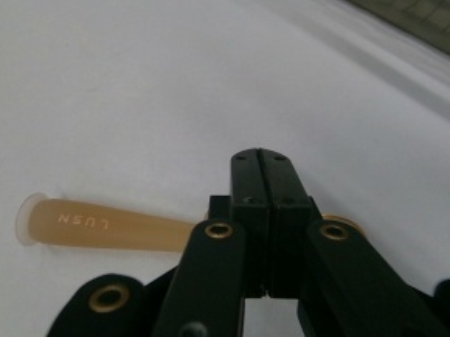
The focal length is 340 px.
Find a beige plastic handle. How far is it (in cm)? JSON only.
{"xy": [55, 222], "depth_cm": 12.6}
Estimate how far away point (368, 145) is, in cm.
14.5
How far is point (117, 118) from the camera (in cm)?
16.6
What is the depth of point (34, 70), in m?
0.19
